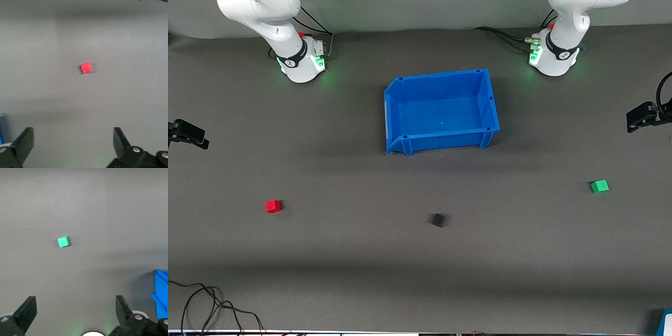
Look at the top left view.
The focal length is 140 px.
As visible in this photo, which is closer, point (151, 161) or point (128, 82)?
point (151, 161)

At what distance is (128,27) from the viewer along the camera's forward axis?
55.4 centimetres

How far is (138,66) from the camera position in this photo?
58.3 centimetres

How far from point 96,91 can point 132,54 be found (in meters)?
0.217

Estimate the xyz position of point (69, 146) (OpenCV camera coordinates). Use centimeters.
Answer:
(-6.8, 29.6, 64.0)

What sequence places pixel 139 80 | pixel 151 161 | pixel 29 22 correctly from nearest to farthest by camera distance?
pixel 151 161 < pixel 29 22 < pixel 139 80

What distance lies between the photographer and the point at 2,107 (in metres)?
0.600

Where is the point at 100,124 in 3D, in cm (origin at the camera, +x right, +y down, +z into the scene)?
(7.6, 18.7, 62.6)

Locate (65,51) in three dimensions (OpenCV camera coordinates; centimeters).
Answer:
(-7.8, -13.6, 56.4)

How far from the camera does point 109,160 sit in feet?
2.160

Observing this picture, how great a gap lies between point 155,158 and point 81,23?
1.768ft

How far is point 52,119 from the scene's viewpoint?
616mm

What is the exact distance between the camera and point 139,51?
0.571 meters

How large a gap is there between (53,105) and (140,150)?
53.4 centimetres

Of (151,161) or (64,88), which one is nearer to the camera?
(151,161)

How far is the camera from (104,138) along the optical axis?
639 millimetres

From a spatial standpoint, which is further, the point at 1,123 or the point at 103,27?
the point at 1,123

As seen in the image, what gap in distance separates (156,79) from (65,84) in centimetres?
39.7

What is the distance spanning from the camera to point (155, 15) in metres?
0.548

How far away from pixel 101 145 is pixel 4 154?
0.612m

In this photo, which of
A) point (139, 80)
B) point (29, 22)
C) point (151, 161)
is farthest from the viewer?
point (139, 80)

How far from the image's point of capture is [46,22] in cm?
54.1

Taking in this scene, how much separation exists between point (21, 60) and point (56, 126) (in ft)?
1.083
